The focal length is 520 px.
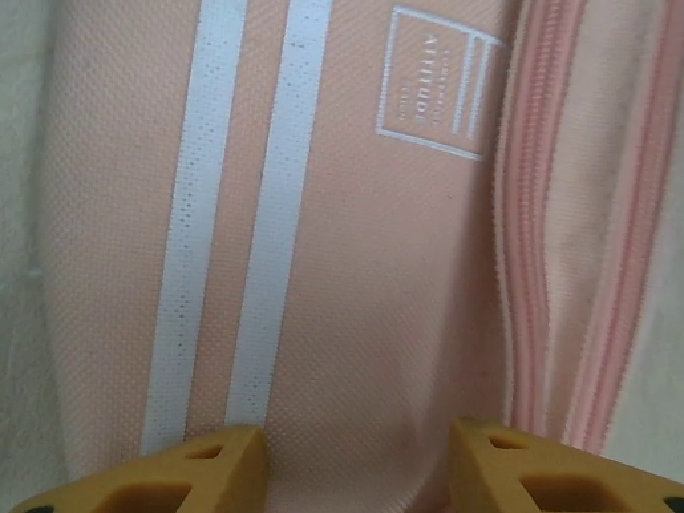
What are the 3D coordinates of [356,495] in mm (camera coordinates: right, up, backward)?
(3, -47, -103)

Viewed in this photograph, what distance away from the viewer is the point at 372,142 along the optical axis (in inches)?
3.73

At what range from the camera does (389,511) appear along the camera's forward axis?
105mm

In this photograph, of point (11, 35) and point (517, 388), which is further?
point (517, 388)

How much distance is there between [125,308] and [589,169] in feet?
0.325

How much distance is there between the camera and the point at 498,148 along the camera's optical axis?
10.3 cm

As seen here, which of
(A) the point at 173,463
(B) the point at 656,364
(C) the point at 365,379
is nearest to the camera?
(A) the point at 173,463

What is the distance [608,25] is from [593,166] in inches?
1.19

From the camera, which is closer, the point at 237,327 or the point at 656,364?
the point at 237,327

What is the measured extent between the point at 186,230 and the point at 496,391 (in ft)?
0.240

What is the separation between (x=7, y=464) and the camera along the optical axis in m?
0.088

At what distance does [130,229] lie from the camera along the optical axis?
84 millimetres

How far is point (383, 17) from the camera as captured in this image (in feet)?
0.302

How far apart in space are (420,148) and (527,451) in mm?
55

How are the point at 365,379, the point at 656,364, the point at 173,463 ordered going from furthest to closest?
the point at 656,364 > the point at 365,379 > the point at 173,463

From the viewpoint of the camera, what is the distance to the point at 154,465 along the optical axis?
7.6 centimetres

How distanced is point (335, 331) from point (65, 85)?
61mm

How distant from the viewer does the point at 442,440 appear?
0.108 m

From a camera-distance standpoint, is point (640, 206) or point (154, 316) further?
point (640, 206)

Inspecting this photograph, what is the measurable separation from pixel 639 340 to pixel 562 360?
0.136 feet

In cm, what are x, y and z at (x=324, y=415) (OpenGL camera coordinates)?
(-0.3, -3.0, -9.7)

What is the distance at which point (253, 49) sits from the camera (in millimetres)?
86

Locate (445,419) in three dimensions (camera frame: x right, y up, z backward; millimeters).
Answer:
(22, -34, -108)
